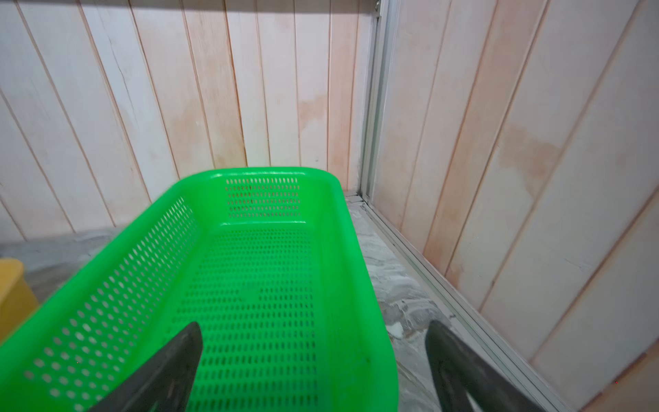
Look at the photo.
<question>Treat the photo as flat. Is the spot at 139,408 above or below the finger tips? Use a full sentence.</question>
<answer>In the photo, the spot at 139,408 is below the finger tips.</answer>
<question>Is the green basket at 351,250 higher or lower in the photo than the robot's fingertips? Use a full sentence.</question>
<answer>The green basket at 351,250 is higher in the photo.</answer>
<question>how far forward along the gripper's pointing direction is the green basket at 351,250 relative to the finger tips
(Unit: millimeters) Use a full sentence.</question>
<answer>The green basket at 351,250 lies ahead of the gripper tips, along the gripper axis, by 123 millimeters.</answer>
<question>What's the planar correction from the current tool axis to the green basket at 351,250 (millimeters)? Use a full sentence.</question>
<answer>To line the gripper up with the green basket at 351,250 in its own frame, it should move 33 millimeters right and 53 millimeters down.</answer>
